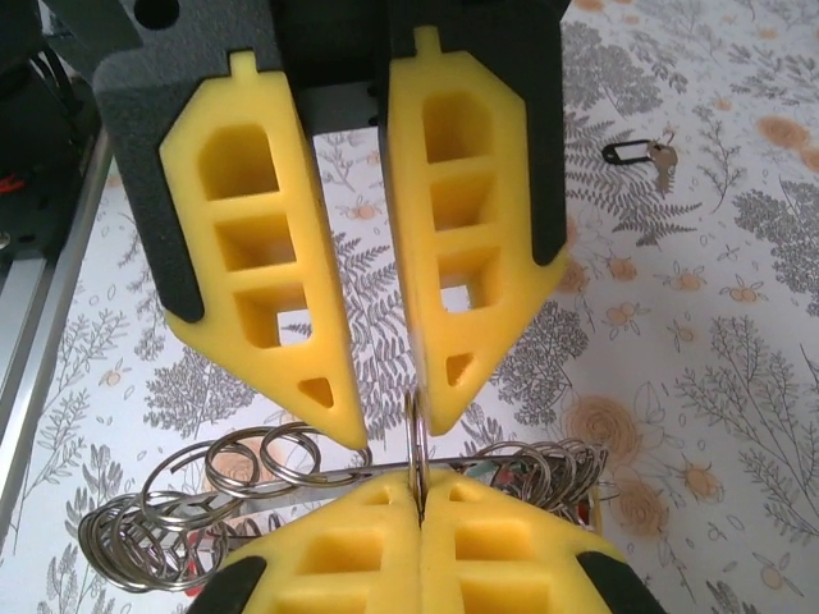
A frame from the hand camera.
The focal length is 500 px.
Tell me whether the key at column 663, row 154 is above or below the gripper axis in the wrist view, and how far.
Up by 0.6 in

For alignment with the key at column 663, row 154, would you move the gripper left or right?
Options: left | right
right

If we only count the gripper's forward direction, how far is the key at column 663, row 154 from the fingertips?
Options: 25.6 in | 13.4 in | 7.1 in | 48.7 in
13.4 in

